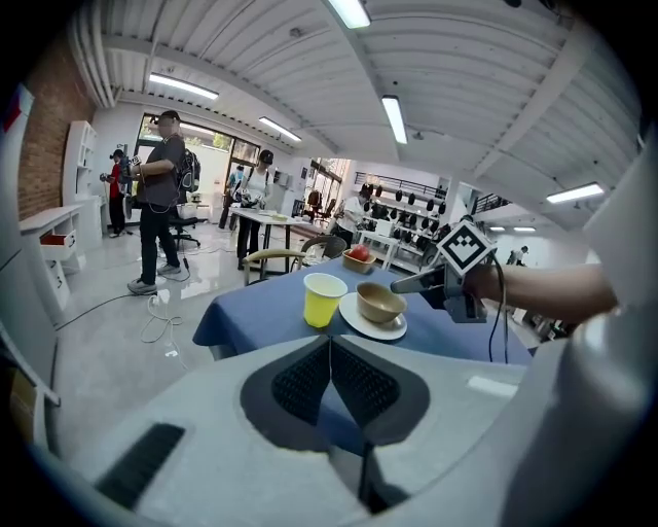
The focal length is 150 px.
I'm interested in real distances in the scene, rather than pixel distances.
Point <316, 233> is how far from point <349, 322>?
Somewhere around 4.257 m.
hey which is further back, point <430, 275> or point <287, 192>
Point <287, 192>, by depth.
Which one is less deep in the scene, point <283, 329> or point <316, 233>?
Point <283, 329>, by the look of it.
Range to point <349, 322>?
Estimated at 0.275 m.
